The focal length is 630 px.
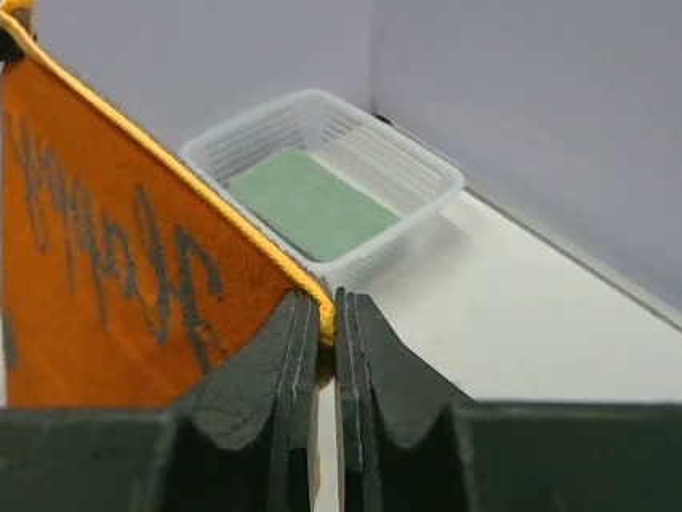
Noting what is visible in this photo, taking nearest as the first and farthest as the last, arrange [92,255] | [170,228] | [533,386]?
[170,228] < [92,255] < [533,386]

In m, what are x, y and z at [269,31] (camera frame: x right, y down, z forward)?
(-0.106, -0.336, 0.917)

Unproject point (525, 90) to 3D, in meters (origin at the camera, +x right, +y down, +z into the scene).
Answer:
(0.244, -0.220, 0.824)

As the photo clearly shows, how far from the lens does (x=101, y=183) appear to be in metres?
0.21

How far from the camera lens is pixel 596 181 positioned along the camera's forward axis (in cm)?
80.2

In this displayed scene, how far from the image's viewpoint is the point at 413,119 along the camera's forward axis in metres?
1.06

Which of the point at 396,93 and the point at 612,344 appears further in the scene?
the point at 396,93

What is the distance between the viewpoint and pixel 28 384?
0.30m

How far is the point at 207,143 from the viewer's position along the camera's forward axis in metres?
0.93

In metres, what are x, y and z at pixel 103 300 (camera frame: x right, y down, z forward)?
(-0.086, 0.016, 0.226)

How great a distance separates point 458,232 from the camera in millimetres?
891

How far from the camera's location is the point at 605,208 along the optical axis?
809 millimetres

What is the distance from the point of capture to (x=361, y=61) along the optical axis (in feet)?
3.50

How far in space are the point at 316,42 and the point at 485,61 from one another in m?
0.28

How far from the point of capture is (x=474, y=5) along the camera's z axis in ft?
2.70

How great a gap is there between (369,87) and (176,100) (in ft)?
1.23

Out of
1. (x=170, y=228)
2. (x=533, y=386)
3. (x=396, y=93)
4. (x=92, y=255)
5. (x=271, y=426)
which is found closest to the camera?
(x=271, y=426)

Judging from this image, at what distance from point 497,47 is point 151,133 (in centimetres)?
49.6

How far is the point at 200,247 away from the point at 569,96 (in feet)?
2.31

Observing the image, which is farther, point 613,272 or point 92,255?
point 613,272

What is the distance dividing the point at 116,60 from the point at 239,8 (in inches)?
7.45

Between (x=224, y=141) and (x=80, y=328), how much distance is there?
735 mm

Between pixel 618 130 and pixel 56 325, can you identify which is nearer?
pixel 56 325
